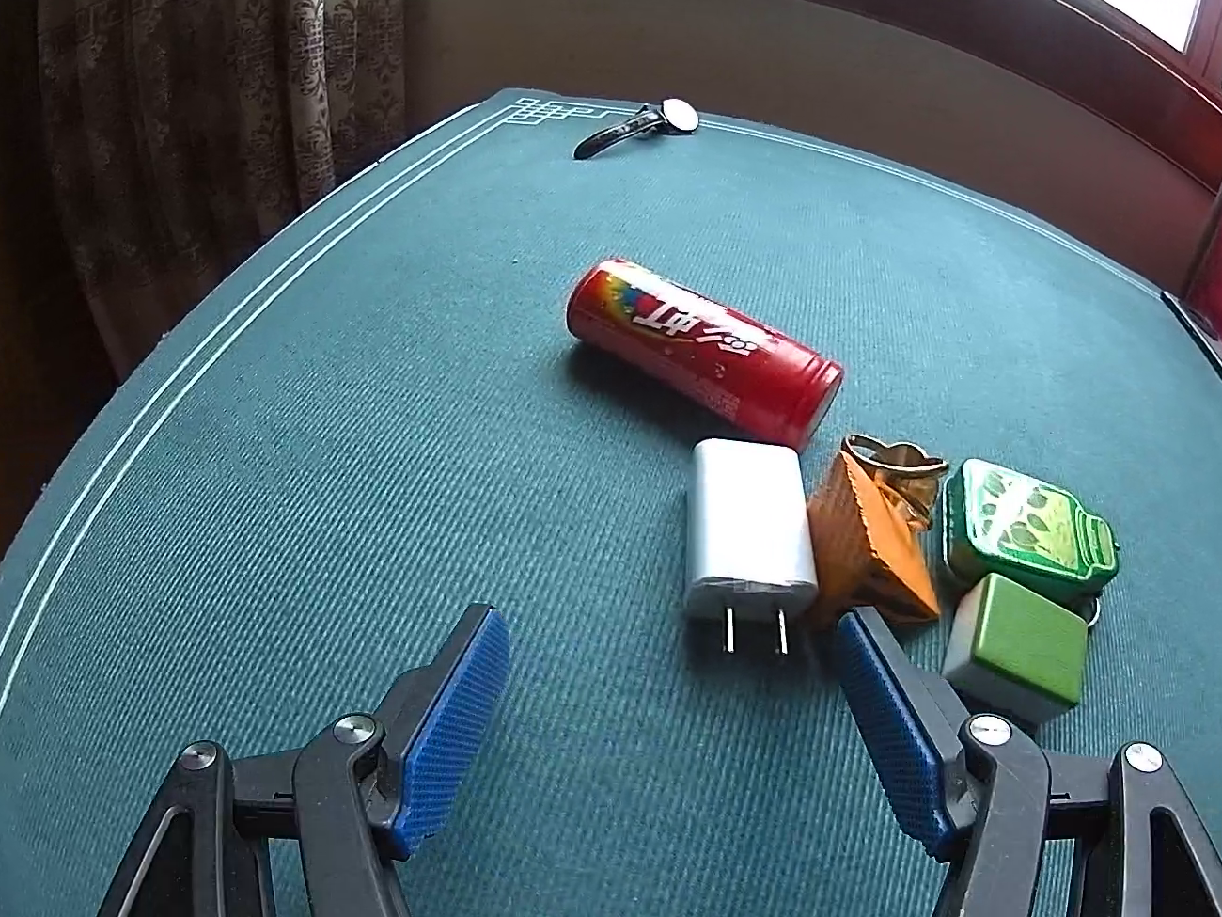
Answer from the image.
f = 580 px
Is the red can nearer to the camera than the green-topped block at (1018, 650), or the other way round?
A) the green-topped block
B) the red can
A)
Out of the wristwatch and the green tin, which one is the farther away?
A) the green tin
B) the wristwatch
B)
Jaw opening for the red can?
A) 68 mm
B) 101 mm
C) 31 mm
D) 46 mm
C)
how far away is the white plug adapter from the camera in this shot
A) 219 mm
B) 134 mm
B)
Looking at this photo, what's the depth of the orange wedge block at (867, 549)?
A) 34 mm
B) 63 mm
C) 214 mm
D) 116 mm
D)
